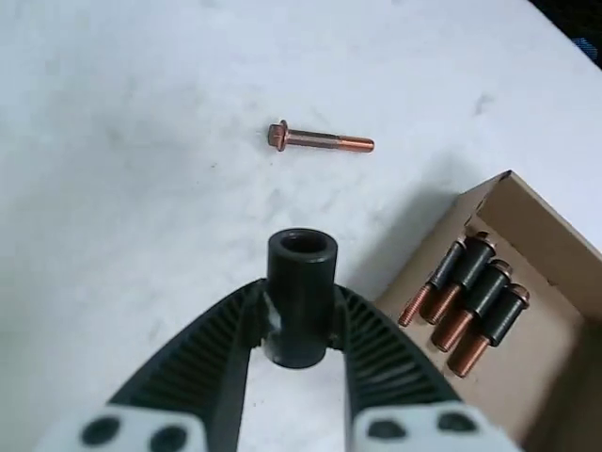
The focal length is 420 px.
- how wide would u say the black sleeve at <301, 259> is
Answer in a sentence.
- The true width of the black sleeve at <301, 259> is 1.9 centimeters.
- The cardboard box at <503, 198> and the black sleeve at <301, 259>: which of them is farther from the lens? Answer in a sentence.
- Comparing the cardboard box at <503, 198> with the black sleeve at <301, 259>, the object at greater depth is the cardboard box.
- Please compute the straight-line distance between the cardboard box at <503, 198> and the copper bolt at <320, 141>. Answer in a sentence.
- As the crow flies, the cardboard box at <503, 198> to the copper bolt at <320, 141> is 12.5 centimeters.
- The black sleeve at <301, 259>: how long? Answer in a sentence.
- Based on the photo, the length of the black sleeve at <301, 259> is estimated at 4.2 centimeters.
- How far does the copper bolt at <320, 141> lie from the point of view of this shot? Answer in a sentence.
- From where the picture was taken, the copper bolt at <320, 141> is about 27.8 centimeters away.
